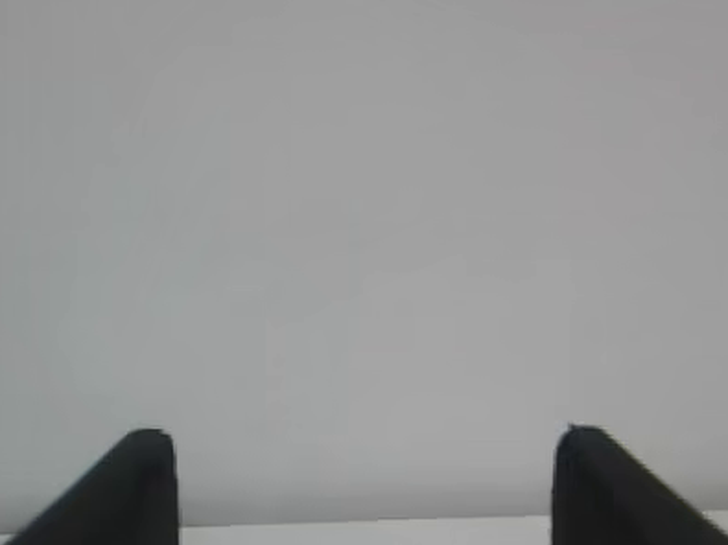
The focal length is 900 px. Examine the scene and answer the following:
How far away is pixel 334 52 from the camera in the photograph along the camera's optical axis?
0.385 m

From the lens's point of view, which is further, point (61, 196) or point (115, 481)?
point (61, 196)

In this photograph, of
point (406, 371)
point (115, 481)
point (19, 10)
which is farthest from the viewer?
point (406, 371)

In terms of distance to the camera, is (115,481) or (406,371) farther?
(406,371)

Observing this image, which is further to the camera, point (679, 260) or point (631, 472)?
point (679, 260)

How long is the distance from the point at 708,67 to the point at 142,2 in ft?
0.794

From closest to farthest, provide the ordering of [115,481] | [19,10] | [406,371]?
[115,481] < [19,10] < [406,371]

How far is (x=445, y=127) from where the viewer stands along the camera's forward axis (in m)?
0.403

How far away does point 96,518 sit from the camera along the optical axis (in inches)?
3.58

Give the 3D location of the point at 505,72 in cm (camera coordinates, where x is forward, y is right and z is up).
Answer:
(39.1, 6.1, 8.6)

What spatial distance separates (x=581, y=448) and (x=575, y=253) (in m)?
0.343

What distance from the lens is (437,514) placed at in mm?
535

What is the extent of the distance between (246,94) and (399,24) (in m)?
0.073

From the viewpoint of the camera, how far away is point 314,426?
0.498 meters

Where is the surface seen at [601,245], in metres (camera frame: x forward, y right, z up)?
(0.438, 0.114, 0.013)

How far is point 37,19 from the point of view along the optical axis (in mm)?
377

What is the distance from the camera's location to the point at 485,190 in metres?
0.421

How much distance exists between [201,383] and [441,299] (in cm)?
13.5

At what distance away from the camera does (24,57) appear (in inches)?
15.18

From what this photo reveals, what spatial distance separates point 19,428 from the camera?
49.2 centimetres

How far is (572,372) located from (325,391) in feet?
0.429

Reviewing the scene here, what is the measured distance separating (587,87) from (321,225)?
0.135m

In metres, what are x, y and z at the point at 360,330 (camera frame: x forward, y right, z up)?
(0.463, -0.002, -0.030)
